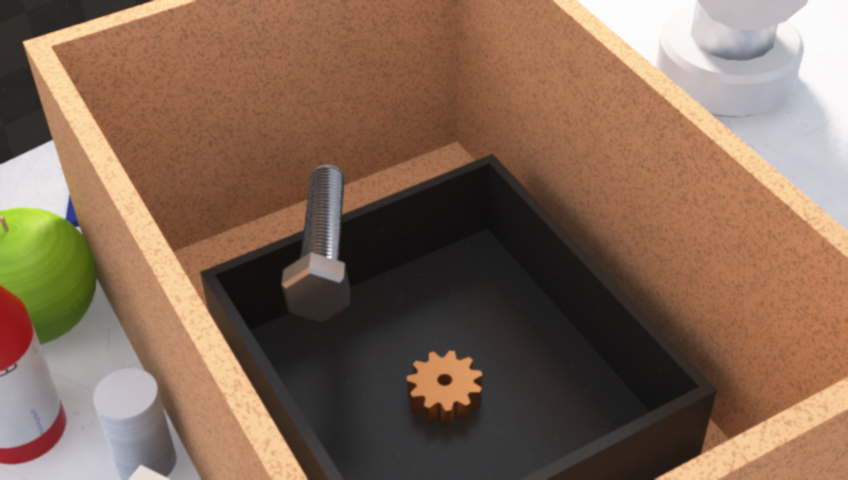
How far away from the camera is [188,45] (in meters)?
0.652

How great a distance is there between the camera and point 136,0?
3.663 feet

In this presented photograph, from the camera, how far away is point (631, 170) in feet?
2.049

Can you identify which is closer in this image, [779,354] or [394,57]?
[779,354]

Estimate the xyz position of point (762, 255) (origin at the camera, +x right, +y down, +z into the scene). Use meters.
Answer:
(0.153, 0.007, 0.550)

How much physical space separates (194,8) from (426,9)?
0.148 m

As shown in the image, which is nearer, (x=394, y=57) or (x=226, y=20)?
(x=226, y=20)

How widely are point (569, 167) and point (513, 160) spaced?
6.7 cm

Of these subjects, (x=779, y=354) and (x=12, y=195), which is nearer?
(x=779, y=354)

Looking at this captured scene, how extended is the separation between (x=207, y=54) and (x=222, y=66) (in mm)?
13

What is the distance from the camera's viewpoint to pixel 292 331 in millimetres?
691

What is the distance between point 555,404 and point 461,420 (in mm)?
52

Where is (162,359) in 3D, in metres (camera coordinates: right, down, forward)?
(-0.126, 0.057, 0.585)

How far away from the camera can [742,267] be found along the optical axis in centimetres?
56.8

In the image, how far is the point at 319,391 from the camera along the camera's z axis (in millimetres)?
660

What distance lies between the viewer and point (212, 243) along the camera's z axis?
746mm

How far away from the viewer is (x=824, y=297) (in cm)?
52.1

